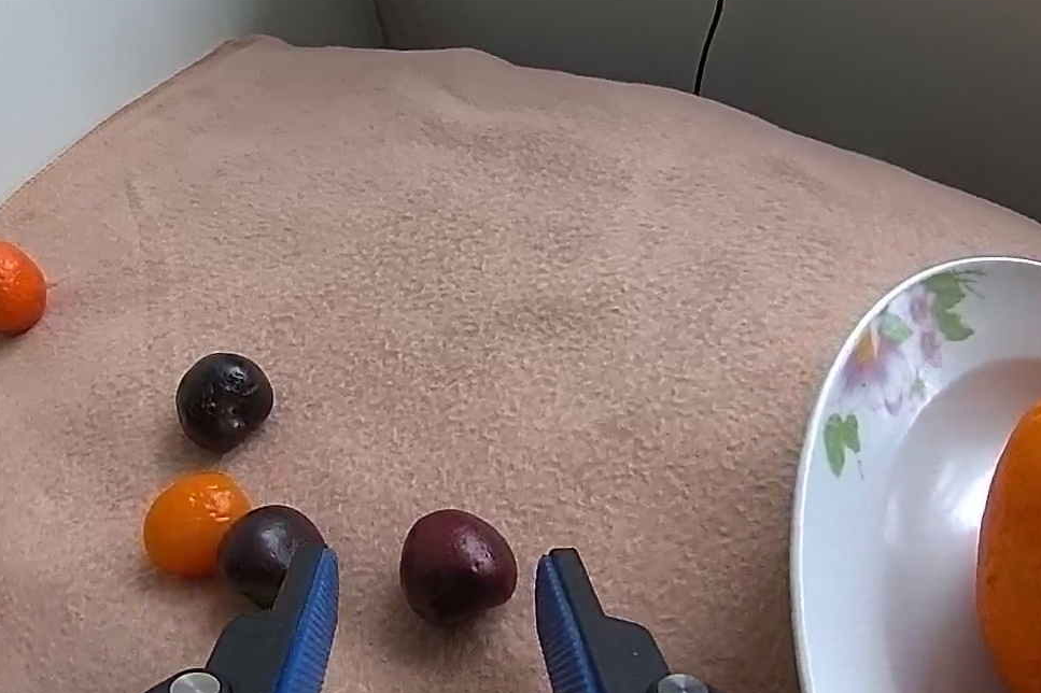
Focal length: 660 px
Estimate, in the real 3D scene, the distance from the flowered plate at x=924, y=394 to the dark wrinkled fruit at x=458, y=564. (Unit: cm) 11.5 cm
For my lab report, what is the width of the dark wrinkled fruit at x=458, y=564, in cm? 2.4 cm
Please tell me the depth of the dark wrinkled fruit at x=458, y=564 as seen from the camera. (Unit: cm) 12.9 cm
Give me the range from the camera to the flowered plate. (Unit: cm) 12.4 cm
